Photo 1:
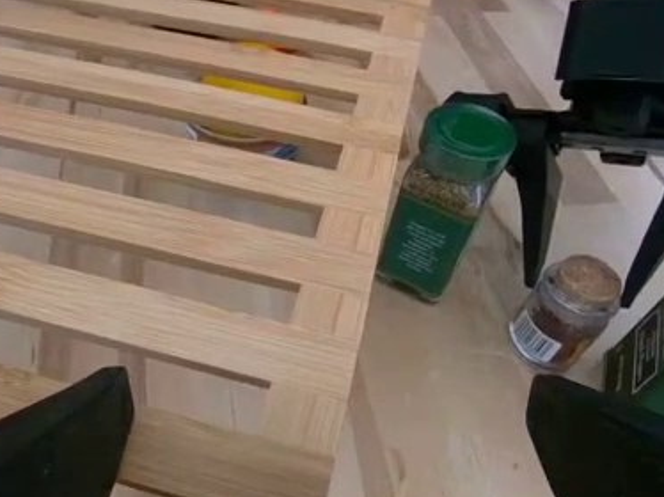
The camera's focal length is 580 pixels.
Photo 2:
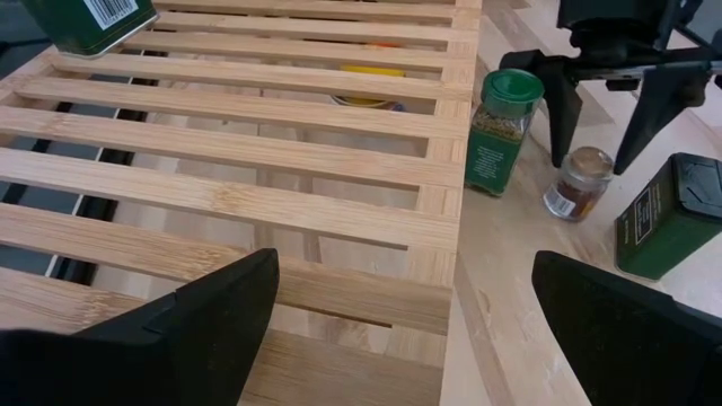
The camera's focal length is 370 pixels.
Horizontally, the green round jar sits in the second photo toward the right.
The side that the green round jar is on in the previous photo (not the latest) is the right.
